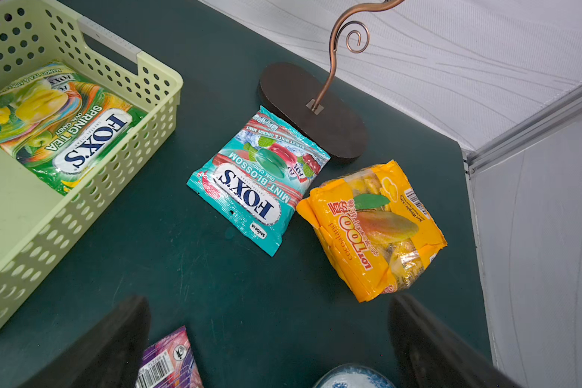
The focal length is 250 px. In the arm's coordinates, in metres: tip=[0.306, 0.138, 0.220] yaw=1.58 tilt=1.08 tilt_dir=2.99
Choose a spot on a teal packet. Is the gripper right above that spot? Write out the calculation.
Teal packet: pixel (255, 179)
Going straight down, the gripper lands at: (209, 334)
Gap right in the image ≈ 0.039 m
Gap up in the image ≈ 0.167 m
Image right, in the arm's axes = (cos(yaw), sin(yaw)) = (cos(1.58), sin(1.58)) = (-0.009, 1.000)
Image up, in the arm's axes = (-sin(yaw), cos(yaw)) = (-1.000, -0.009)
Move = gap right · image right + gap up · image up = 0.039 · (-0.009, 1.000) + 0.167 · (-1.000, -0.009) = (-0.167, 0.037) m
Goal = tip + move = (0.306, 0.138) + (-0.167, 0.037) = (0.139, 0.175) m
Length of the move = √((-0.167)² + 0.037²) = 0.171 m
Lined up (within 0.02 m)? 0.171 ≥ 0.02, so no
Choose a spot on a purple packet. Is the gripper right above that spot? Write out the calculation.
Purple packet: pixel (168, 375)
Going straight down, the gripper lands at: (209, 334)
Gap right in the image ≈ -0.034 m
Gap up in the image ≈ -0.031 m
Image right, in the arm's axes = (cos(yaw), sin(yaw)) = (cos(1.58), sin(1.58)) = (-0.009, 1.000)
Image up, in the arm's axes = (-sin(yaw), cos(yaw)) = (-1.000, -0.009)
Move = gap right · image right + gap up · image up = -0.034 · (-0.009, 1.000) + (-0.031) · (-1.000, -0.009) = (0.031, -0.034) m
Goal = tip + move = (0.306, 0.138) + (0.031, -0.034) = (0.337, 0.104) m
Length of the move = √(0.031² + (-0.034)²) = 0.046 m
Lined up (within 0.02 m)? 0.046 ≥ 0.02, so no
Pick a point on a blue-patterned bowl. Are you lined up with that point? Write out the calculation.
Blue-patterned bowl: pixel (350, 380)
Going straight down, the gripper lands at: (209, 334)
Gap right in the image ≈ 0.136 m
Gap up in the image ≈ -0.034 m
Image right, in the arm's axes = (cos(yaw), sin(yaw)) = (cos(1.58), sin(1.58)) = (-0.009, 1.000)
Image up, in the arm's axes = (-sin(yaw), cos(yaw)) = (-1.000, -0.009)
Move = gap right · image right + gap up · image up = 0.136 · (-0.009, 1.000) + (-0.034) · (-1.000, -0.009) = (0.033, 0.136) m
Goal = tip + move = (0.306, 0.138) + (0.033, 0.136) = (0.339, 0.274) m
Length of the move = √(0.033² + 0.136²) = 0.140 m
Lined up (within 0.02 m)? 0.140 ≥ 0.02, so no
